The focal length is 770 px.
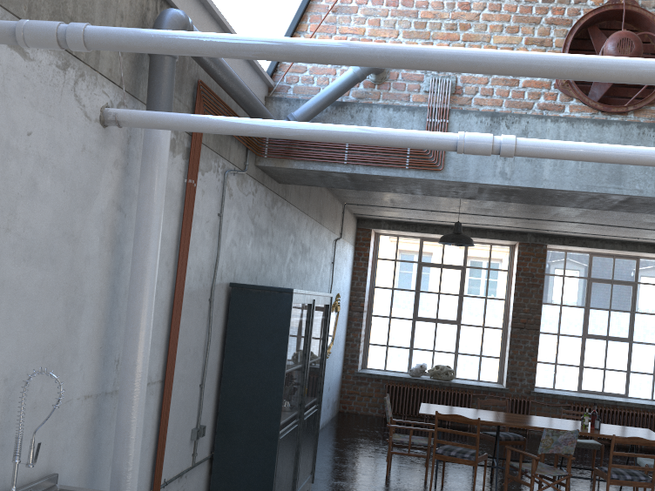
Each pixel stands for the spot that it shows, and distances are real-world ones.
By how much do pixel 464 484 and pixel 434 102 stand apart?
5.31 meters

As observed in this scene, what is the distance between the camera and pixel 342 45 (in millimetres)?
2689

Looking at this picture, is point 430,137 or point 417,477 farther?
point 417,477

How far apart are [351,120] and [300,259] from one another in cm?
310

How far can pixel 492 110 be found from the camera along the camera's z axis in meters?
7.16

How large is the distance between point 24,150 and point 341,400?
12.5 meters

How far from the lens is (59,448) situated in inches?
159

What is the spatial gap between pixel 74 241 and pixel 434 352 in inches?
496

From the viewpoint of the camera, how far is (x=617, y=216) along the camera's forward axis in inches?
453

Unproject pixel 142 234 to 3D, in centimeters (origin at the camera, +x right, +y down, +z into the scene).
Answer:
(-103, -6, 434)

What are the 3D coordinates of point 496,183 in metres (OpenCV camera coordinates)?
(1.54, -0.57, 6.99)

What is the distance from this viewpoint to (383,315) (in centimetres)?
1614

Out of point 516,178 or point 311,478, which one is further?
point 311,478

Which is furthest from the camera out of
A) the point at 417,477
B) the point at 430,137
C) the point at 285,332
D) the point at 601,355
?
the point at 601,355

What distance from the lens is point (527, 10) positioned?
718cm

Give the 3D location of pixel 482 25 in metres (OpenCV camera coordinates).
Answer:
(1.46, -2.06, 7.23)

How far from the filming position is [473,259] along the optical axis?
1596 cm

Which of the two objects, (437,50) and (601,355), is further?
(601,355)

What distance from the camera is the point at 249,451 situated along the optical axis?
260 inches

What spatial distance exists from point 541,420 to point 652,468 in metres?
1.68

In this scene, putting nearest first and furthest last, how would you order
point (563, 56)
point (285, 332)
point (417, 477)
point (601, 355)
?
1. point (563, 56)
2. point (285, 332)
3. point (417, 477)
4. point (601, 355)

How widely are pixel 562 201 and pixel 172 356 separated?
420cm

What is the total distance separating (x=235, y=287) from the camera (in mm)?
6736
